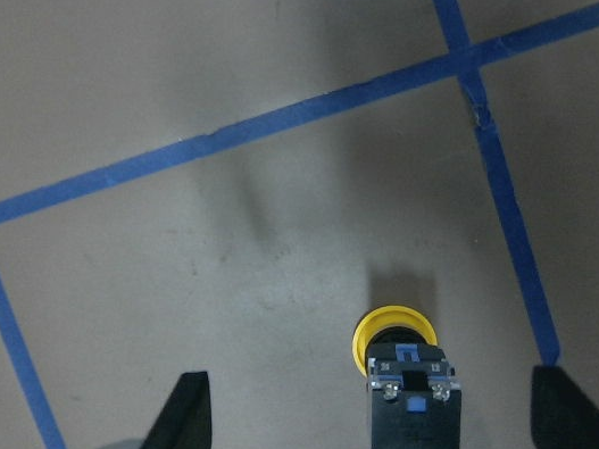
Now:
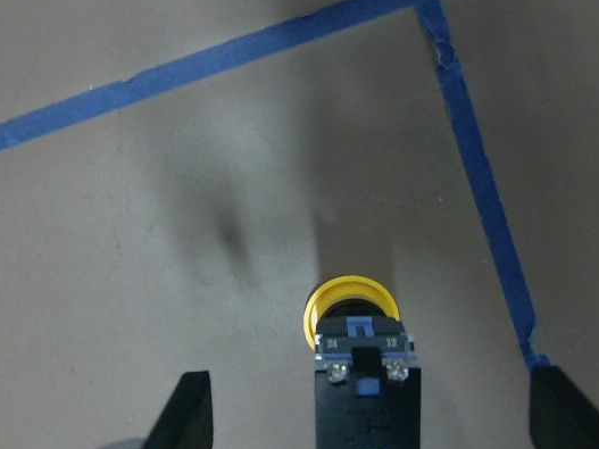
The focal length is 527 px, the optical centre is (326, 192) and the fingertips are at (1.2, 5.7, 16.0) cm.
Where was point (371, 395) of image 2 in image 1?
[419, 412]
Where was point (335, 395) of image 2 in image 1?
[389, 410]
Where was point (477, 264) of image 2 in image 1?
[509, 299]
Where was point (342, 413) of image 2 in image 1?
[394, 426]
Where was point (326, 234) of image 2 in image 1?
[375, 270]
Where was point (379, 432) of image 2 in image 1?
[424, 443]
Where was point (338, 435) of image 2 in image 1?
[390, 445]
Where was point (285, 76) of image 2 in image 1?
[344, 133]
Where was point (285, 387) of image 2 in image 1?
[334, 401]
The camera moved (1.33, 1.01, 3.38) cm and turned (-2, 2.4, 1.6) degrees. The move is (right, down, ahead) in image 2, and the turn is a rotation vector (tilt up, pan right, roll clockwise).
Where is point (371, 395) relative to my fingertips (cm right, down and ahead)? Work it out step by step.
Same point in image 1: (419, 412)
Lens distortion: small
With the camera's turn undone = (419, 412) rotated by (2, -2.4, -1.6) degrees = (401, 387)
Parallax in x = 401 - 371 = 30 px
Pixels from centre = 401 - 326 = 75 px
Depth = (focal length × move right - pixels from centre × move ahead) / parallax = (527 × 1.33 - 75 × 3.38) / 30 = (700.91 - 253.5) / 30 = 447.41 / 30 = 14.9 cm
Right of the camera = (x - centre x) × depth / focal length = (371 - 326) × 14.9 / 527 = 1.3 cm
Down from the camera = (y - centre y) × depth / focal length = (395 - 192) × 14.9 / 527 = 5.7 cm
Offset = (right, down, depth) - fingertips = (1.3, 5.7, 14.9) - (1.2, 5.7, 16.0) = (0.1, 0.0, -1.1) cm
Between the fingers? yes
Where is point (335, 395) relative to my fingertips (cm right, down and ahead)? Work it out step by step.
Same point in image 1: (389, 410)
Lens distortion: small
With the camera's turn undone = (389, 410) rotated by (2, -2.4, -1.6) degrees = (372, 386)
Parallax in x = 372 - 335 = 37 px
Pixels from centre = 372 - 326 = 46 px
Depth = (focal length × move right - pixels from centre × move ahead) / parallax = (527 × 1.33 - 46 × 3.38) / 37 = (700.91 - 155.48) / 37 = 545.43 / 37 = 14.7 cm
Right of the camera = (x - centre x) × depth / focal length = (335 - 326) × 14.7 / 527 = 0.3 cm
Down from the camera = (y - centre y) × depth / focal length = (395 - 192) × 14.7 / 527 = 5.7 cm
Offset = (right, down, depth) - fingertips = (0.3, 5.7, 14.7) - (1.2, 5.7, 16.0) = (-0.9, 0.0, -1.3) cm
Between the fingers? yes
